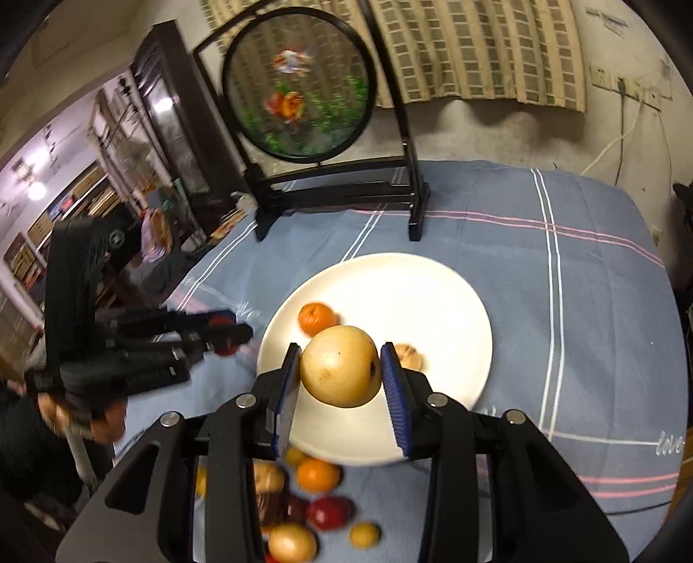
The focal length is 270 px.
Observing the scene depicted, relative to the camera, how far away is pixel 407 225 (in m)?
0.437

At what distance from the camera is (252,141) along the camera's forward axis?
45.6 centimetres

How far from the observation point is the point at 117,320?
15.0 centimetres

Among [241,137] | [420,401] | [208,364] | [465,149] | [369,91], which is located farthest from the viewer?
[465,149]

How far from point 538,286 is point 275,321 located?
0.331m

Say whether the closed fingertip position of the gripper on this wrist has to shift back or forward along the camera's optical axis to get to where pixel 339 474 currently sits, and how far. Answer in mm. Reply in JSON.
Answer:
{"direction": "forward", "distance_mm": 70}

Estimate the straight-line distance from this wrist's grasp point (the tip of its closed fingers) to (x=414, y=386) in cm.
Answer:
4.9

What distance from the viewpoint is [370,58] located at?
10.73 inches

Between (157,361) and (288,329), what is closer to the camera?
(157,361)

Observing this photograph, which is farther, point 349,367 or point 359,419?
point 359,419

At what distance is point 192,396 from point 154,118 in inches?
75.47

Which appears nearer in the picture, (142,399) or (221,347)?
(221,347)

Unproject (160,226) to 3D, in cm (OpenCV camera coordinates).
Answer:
(-137.8, -42.7, 164.0)

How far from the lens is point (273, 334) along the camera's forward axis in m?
0.319

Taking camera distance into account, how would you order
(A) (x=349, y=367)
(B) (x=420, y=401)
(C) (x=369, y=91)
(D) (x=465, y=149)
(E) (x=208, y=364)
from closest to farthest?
(B) (x=420, y=401) < (A) (x=349, y=367) < (C) (x=369, y=91) < (E) (x=208, y=364) < (D) (x=465, y=149)

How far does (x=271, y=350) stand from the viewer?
0.306m

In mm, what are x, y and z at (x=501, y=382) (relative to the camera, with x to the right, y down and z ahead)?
(154, 97, 214)

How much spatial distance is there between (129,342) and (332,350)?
0.126 metres

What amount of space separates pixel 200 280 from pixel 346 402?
50.6cm

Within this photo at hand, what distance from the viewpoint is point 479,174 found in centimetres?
44.8

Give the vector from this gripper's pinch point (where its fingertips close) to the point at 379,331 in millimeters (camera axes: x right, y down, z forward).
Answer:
(40, 19, 173)

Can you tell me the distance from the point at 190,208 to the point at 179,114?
2.585ft

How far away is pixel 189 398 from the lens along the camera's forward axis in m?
0.318

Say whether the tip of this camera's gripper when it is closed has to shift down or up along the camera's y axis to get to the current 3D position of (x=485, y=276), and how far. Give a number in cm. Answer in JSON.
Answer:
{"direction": "up", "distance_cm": 4.4}

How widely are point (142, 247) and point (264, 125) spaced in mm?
2133

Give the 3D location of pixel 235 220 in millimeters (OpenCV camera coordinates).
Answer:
(-583, -337, 1338)

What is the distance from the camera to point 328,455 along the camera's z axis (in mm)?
197
